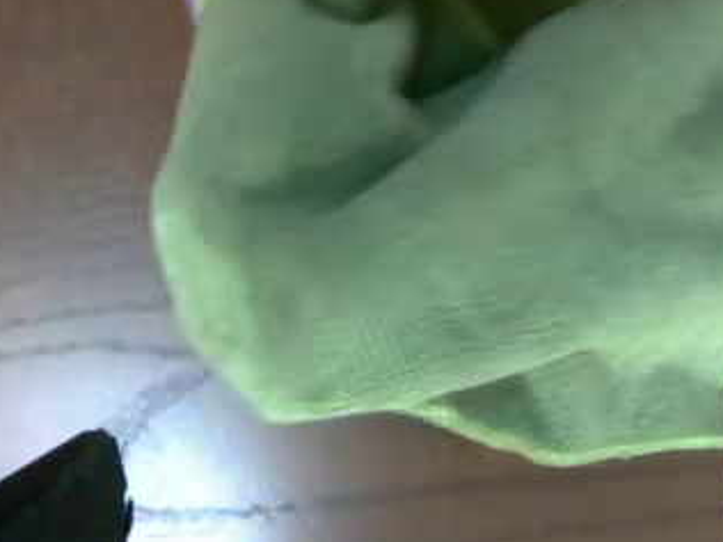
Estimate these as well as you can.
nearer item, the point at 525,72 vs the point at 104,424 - the point at 525,72
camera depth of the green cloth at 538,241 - 140 millimeters
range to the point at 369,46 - 149 millimeters
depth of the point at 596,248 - 142 millimeters
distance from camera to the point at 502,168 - 140 millimeters
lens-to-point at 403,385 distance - 140 millimeters
